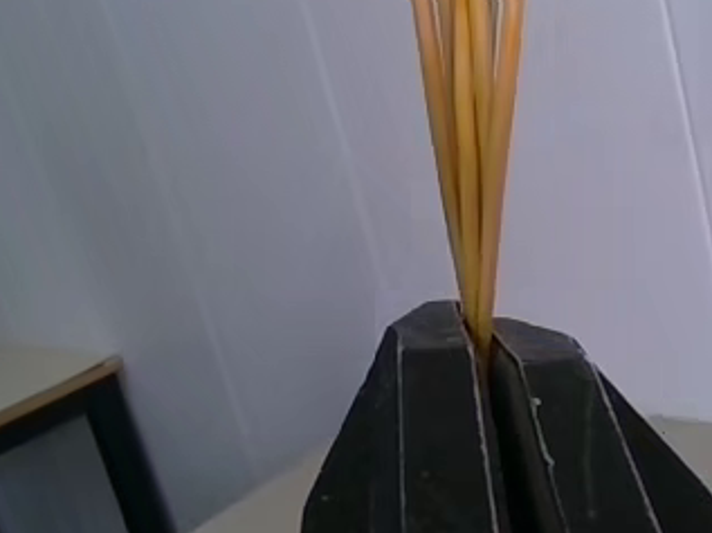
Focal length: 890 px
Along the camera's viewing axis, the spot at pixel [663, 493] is 7 cm out.
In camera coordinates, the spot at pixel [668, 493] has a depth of 7 cm.
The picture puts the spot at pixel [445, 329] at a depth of 8 cm.
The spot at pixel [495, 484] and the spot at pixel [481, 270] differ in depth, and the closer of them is the spot at pixel [495, 484].
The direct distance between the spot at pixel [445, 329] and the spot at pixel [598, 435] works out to 2 cm.
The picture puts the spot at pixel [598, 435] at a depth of 7 cm.
